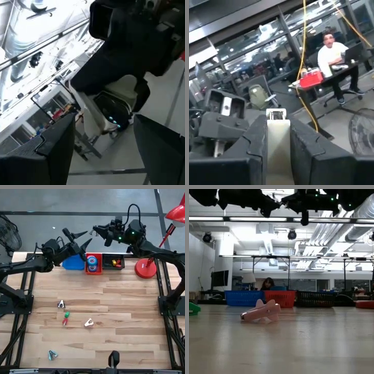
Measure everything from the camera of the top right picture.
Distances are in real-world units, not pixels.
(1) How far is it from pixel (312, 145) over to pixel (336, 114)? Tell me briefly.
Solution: About 324 cm, straight-line.
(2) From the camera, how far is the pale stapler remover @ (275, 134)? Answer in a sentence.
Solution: It's roughly 9 cm from the lens.
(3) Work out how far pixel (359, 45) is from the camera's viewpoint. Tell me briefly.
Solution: Maybe 265 cm.
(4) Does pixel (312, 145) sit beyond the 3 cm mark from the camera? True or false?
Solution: true
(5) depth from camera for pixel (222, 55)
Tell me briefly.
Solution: Roughly 364 cm from the viewpoint.
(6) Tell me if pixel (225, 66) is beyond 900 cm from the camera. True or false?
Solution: false
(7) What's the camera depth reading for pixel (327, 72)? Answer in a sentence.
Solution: The depth is 241 cm.
